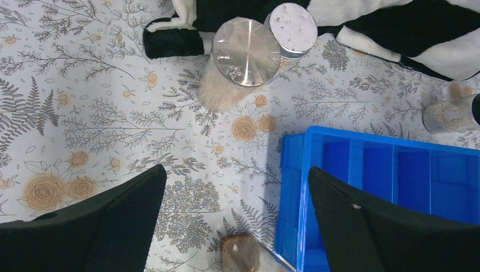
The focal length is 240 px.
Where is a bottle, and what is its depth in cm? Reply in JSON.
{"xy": [244, 62], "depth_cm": 23.0}
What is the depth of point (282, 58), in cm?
26.3
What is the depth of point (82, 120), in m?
0.32
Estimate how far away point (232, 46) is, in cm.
22.8
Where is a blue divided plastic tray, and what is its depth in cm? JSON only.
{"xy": [420, 175], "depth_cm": 42.1}
